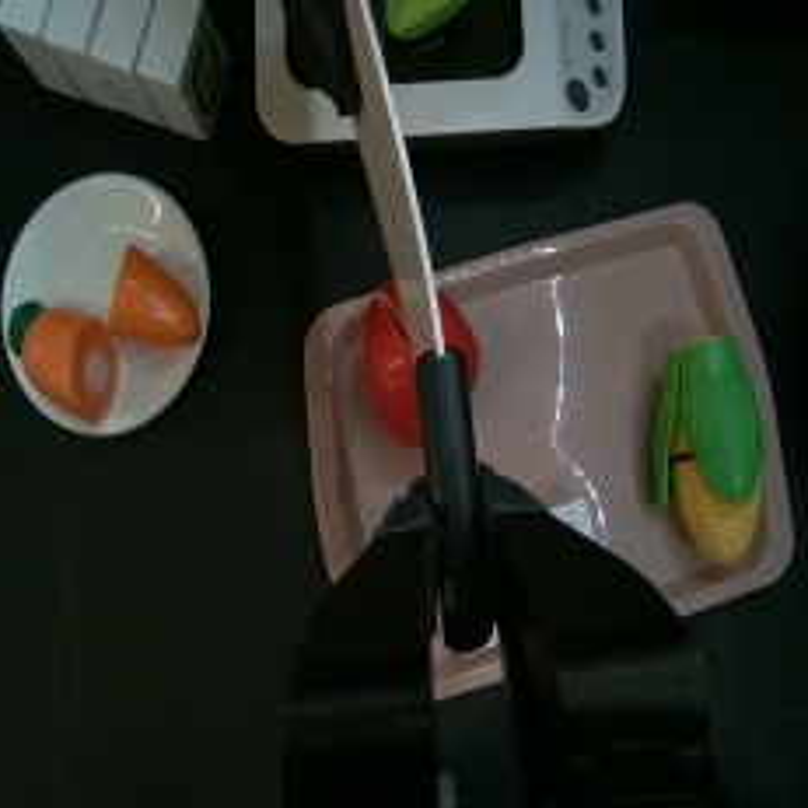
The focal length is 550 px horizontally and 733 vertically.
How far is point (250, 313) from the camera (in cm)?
26.8
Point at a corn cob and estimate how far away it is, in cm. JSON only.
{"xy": [711, 442], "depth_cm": 23.1}
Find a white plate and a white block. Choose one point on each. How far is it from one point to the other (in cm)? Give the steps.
White plate: pixel (71, 246), depth ≈ 25.9 cm
White block: pixel (180, 64), depth ≈ 24.8 cm
Offset in the image plane ≈ 8.2 cm
Depth offset = 25.9 − 24.8 = 1.1 cm
Distance = √(offset in the image plane² + depth offset²) = √(8.2² + 1.1²) = 8.3 cm
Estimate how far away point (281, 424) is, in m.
0.26
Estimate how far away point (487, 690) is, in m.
0.25
